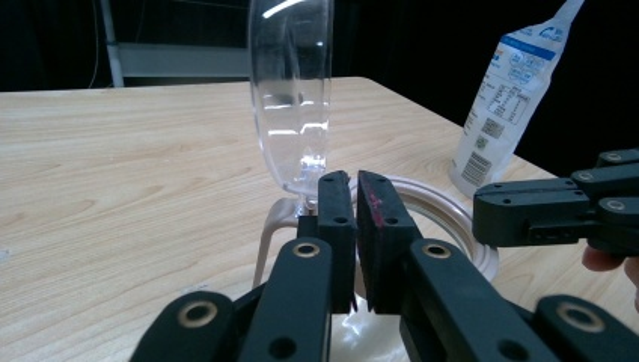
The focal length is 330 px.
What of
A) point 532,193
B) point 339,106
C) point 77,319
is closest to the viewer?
point 532,193

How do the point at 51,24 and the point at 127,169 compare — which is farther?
the point at 51,24

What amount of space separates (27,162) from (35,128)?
0.063 metres

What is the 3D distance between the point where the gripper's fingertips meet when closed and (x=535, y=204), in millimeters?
76

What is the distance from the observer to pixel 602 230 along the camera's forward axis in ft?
0.405

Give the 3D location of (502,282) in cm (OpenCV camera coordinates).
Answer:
(14.6, 8.1, 25.9)

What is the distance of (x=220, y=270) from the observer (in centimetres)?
22.3

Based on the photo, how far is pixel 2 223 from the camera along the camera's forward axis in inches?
8.74

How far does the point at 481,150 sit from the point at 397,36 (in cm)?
110.5

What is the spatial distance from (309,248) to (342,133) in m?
0.371

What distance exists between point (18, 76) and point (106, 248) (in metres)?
1.400

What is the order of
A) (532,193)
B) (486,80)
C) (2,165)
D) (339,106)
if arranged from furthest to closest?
(339,106) > (486,80) > (2,165) > (532,193)

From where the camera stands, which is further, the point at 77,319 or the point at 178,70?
the point at 178,70

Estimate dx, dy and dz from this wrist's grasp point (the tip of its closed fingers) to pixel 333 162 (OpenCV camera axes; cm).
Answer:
(0.6, -2.9, 25.4)

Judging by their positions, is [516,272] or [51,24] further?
[51,24]

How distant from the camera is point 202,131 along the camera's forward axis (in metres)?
0.373

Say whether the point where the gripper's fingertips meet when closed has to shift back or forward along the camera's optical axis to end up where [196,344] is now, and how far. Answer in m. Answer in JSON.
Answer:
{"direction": "back", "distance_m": 0.064}

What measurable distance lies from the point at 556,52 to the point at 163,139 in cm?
37.9

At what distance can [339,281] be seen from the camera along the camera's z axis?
0.255ft

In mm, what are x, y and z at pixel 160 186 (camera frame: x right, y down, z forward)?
(-138, 4, 282)

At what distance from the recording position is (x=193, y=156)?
0.330m

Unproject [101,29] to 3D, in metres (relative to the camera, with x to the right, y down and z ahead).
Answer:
(-0.900, -0.627, 1.338)

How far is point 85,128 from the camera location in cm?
33.6

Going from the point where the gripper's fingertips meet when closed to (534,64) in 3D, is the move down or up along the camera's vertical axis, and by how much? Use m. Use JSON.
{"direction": "up", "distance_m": 0.113}

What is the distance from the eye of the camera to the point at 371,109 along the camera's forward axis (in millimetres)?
526

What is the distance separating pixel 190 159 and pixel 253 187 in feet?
0.248

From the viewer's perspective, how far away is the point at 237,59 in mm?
1654
